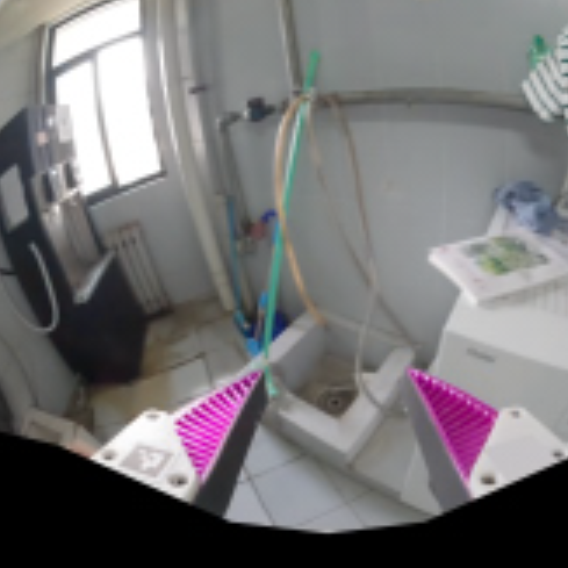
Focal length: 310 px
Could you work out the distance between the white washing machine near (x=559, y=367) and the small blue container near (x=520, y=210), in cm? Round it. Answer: 42 centimetres
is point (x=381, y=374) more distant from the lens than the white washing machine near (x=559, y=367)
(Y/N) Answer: Y
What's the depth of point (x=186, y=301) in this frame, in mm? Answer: 2282 millimetres
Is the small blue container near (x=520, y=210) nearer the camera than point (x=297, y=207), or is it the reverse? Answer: the small blue container near (x=520, y=210)
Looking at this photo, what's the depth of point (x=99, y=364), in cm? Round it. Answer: 151 centimetres
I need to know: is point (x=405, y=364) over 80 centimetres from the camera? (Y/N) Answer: Y
